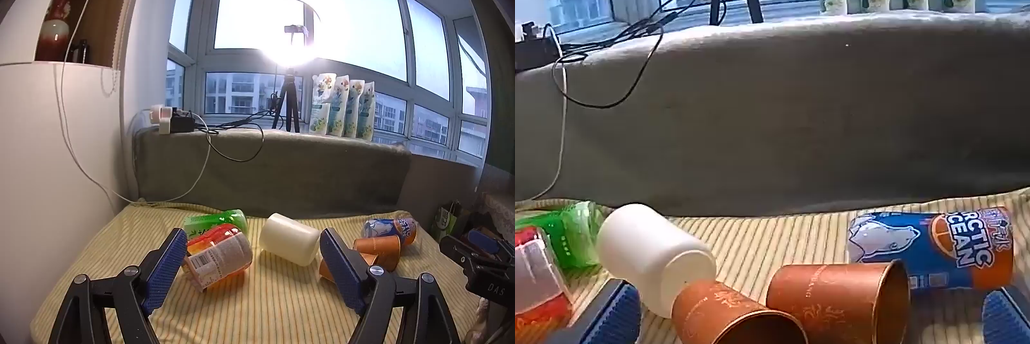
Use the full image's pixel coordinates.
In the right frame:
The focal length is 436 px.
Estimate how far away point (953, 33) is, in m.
0.44
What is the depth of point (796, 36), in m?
0.46
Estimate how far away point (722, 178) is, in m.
0.52
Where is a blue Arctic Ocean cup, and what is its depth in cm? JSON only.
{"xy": [937, 249], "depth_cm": 29.9}
